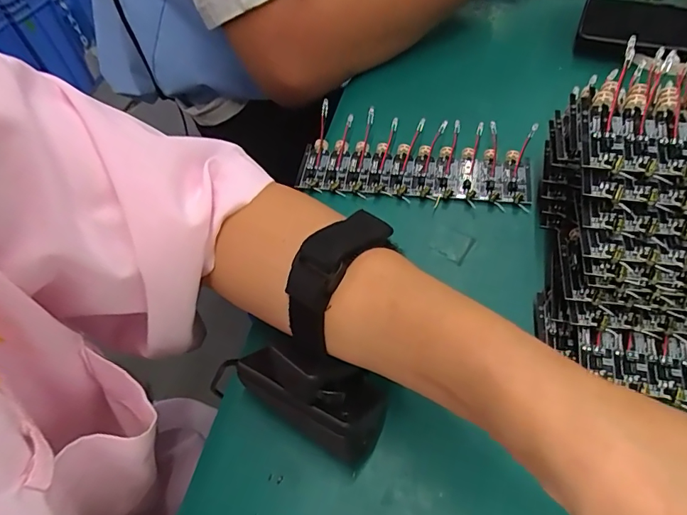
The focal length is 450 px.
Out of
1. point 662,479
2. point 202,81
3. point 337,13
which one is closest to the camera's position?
point 662,479

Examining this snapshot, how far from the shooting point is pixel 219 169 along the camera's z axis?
231 mm

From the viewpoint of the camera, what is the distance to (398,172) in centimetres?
32.0

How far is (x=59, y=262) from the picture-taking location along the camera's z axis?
0.619 ft

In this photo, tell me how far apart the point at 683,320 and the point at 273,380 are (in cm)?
20.0

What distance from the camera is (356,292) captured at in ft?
0.583

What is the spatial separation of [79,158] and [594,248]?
228mm

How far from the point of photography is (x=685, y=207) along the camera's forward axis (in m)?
0.196

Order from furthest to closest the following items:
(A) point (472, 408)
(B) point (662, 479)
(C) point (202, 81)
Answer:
1. (C) point (202, 81)
2. (A) point (472, 408)
3. (B) point (662, 479)

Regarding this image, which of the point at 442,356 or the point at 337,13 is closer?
the point at 442,356

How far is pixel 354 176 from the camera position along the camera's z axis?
0.321 meters

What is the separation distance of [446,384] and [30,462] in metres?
0.149

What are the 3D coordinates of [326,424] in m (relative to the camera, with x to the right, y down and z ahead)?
(-0.006, 0.071, 0.191)

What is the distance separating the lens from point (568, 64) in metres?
0.480

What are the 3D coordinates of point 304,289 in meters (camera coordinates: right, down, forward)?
(-0.016, 0.013, 0.191)

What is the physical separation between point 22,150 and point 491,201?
0.248 metres

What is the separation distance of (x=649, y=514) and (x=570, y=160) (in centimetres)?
19.6

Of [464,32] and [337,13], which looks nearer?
[337,13]

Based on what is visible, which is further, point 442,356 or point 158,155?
point 158,155

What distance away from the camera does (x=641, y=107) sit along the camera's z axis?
8.29 inches

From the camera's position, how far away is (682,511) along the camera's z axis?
0.299ft

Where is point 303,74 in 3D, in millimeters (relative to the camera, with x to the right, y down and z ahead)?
(-31, -148, 366)

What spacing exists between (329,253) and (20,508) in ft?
0.442
